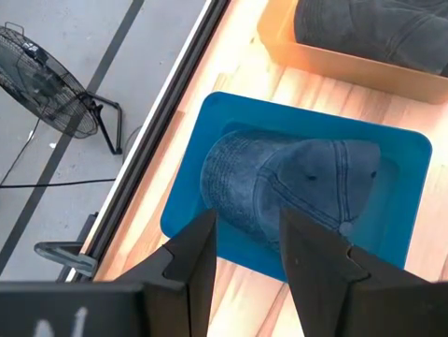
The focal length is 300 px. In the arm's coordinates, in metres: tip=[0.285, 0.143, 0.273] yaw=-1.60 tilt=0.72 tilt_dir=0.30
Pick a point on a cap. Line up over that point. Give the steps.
Cap: at (293, 183)
Where the gripper would land: (295, 258)
Error right in the picture ≈ 0.009 m
Error up in the picture ≈ 0.065 m
Picture right, in the arm's axes = (cos(yaw), sin(yaw)) = (cos(-1.60), sin(-1.60)) = (-0.029, -1.000)
Picture up, in the arm's axes = (-sin(yaw), cos(yaw)) = (1.000, -0.029)
Move = error right * picture right + error up * picture up = 0.009 * (-0.029, -1.000) + 0.065 * (1.000, -0.029) = (0.065, -0.011) m
Target = tip + move = (0.285, 0.143) + (0.065, -0.011) = (0.350, 0.132) m
Distance to move = sqrt(0.065^2 + (-0.011)^2) = 0.066 m
Lined up before the move (within 0.02 m)? 0.066 >= 0.02, so no
